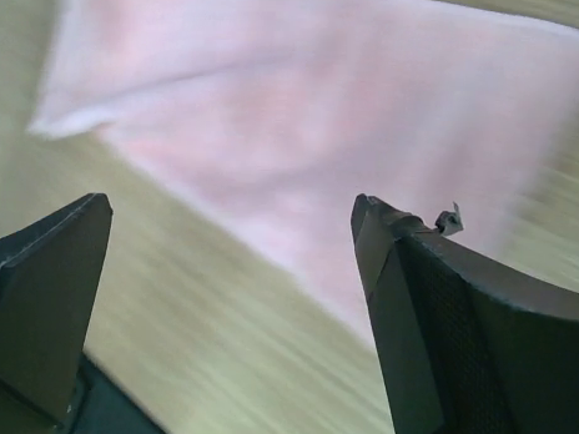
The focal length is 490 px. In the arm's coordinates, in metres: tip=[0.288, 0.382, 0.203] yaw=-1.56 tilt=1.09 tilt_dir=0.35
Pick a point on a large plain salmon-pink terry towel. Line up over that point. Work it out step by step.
Large plain salmon-pink terry towel: at (276, 85)
Spot straight below the gripper: (389, 209)
Error right in the image ≈ -0.075 m
Error up in the image ≈ 0.087 m
Image right, in the arm's axes = (cos(yaw), sin(yaw)) = (cos(-1.56), sin(-1.56)) = (0.011, -1.000)
Image up, in the arm's axes = (-sin(yaw), cos(yaw)) = (1.000, 0.011)
Move = error right × image right + error up × image up = -0.075 × (0.011, -1.000) + 0.087 × (1.000, 0.011) = (0.086, 0.076) m
Target = tip + move = (0.288, 0.382) + (0.086, 0.076) = (0.374, 0.458) m
Distance to move = √(0.086² + 0.076²) = 0.115 m
Lined up before moving (within 0.02 m)? 0.115 ≥ 0.02, so no
